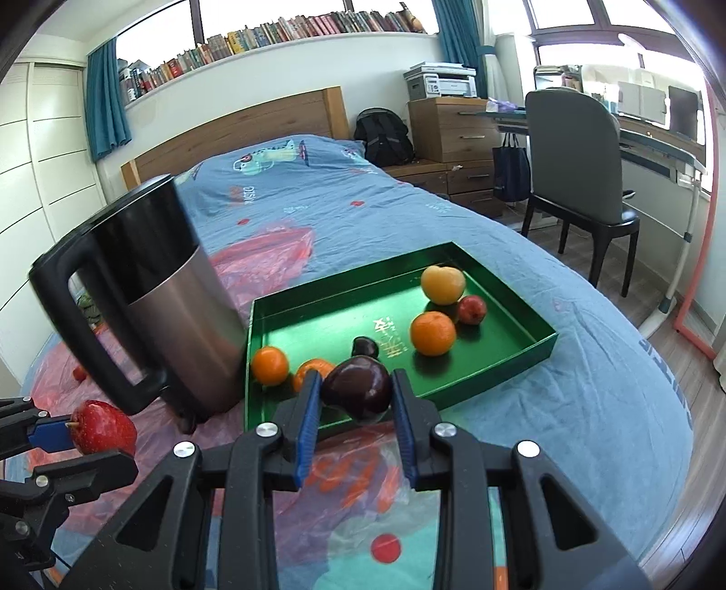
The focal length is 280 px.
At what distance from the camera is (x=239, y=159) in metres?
1.161

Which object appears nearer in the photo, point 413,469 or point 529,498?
point 529,498

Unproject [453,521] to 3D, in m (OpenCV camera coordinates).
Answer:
(0.022, 0.049, 0.046)

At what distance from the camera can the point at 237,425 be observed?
9.47 inches

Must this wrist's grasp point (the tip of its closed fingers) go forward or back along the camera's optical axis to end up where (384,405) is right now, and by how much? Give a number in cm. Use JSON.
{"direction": "back", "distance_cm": 2.1}

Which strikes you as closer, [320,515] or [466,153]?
[320,515]

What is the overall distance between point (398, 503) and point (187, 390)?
0.716ft

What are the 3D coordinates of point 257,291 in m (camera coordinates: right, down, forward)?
(-0.144, -0.020, 0.395)

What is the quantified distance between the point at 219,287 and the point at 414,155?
1.734m

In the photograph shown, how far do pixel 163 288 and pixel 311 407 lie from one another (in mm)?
178

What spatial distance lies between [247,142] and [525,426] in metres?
1.870

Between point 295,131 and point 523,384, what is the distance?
179.3 cm

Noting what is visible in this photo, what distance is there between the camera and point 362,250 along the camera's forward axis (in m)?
0.481

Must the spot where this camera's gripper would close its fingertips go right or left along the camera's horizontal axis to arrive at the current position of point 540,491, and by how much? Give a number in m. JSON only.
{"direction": "right", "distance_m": 0.046}

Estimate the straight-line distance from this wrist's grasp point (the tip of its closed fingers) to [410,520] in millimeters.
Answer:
123

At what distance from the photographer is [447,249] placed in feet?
1.294

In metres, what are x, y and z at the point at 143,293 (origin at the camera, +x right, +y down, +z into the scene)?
(-0.171, -0.009, 0.178)

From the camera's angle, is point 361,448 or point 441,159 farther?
point 441,159

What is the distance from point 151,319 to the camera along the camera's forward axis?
18.8 centimetres

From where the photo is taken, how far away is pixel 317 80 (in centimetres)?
136.2

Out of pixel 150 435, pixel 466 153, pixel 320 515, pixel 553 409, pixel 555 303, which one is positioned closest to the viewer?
pixel 320 515

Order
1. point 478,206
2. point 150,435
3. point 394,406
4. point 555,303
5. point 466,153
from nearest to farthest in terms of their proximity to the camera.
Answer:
point 394,406 → point 150,435 → point 555,303 → point 466,153 → point 478,206

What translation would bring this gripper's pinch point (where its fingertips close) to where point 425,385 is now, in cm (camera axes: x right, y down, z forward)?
(6.5, 3.9, 11.7)

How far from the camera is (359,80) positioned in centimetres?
141.1

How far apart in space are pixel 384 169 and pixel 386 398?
162.9 centimetres

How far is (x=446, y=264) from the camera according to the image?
0.397m

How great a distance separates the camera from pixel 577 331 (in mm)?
232
